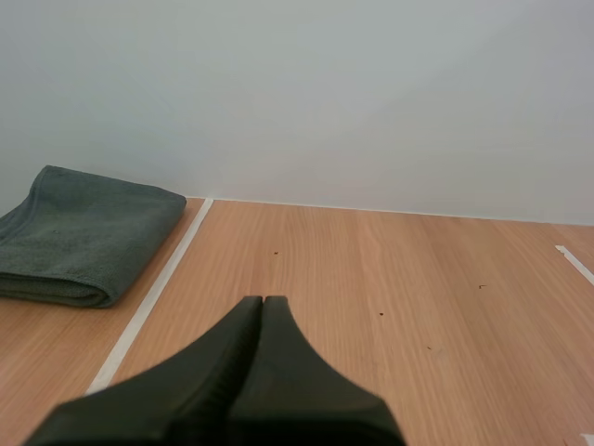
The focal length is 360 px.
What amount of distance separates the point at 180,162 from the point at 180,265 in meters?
0.168

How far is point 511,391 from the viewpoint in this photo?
0.259 m

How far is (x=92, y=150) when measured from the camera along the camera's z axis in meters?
0.475

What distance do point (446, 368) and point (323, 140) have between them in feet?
0.945

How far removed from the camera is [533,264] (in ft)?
1.317

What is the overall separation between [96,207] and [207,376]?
399 millimetres

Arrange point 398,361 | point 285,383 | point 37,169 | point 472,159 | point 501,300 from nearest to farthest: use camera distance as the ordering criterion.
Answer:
point 285,383 < point 398,361 < point 501,300 < point 472,159 < point 37,169

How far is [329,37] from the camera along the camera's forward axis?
38.9cm

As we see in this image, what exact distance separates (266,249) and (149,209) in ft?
0.462

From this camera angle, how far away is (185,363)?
74 mm

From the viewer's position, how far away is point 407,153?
451mm

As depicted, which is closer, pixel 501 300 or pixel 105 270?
pixel 105 270

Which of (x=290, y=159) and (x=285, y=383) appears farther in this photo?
(x=290, y=159)

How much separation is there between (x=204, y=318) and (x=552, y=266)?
37.6cm

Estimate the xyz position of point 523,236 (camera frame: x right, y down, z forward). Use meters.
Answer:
(0.280, 0.020, 0.454)

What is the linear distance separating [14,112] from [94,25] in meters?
0.168

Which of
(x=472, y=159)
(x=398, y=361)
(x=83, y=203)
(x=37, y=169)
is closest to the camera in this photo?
(x=398, y=361)

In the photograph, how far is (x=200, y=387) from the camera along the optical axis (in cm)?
6.3

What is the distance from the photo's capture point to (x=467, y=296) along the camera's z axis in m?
0.348

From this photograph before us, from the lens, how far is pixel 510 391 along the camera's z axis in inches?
10.20

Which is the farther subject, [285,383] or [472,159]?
[472,159]

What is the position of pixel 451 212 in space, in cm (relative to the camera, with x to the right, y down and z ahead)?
(20.1, -1.1, 48.9)

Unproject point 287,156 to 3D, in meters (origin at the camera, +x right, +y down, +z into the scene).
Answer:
(-0.020, -0.082, 0.463)
